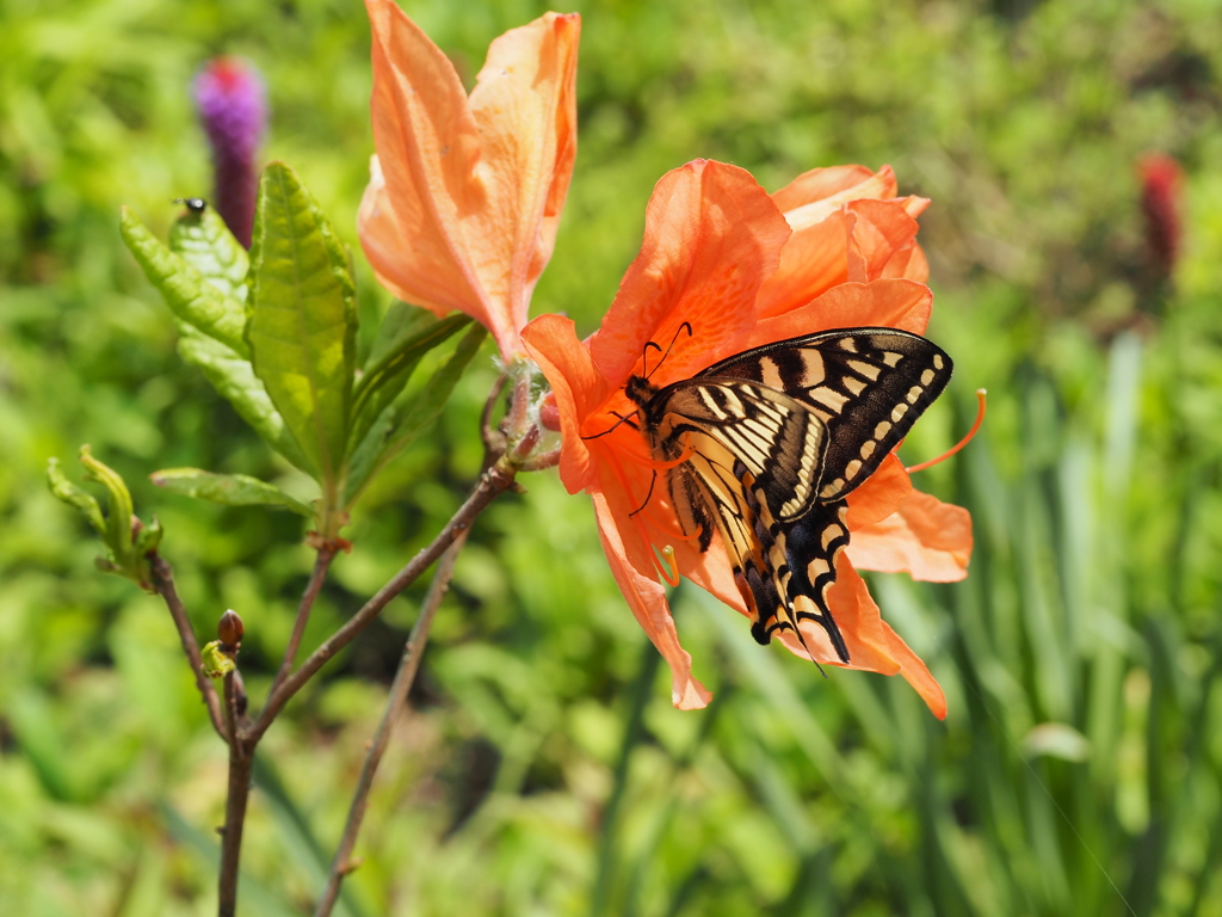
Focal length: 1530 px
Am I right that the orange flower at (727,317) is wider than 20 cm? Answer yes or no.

No.

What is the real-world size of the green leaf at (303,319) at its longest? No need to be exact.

5 cm.

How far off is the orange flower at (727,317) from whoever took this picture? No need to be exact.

23 cm.

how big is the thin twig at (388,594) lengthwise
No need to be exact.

5 cm.

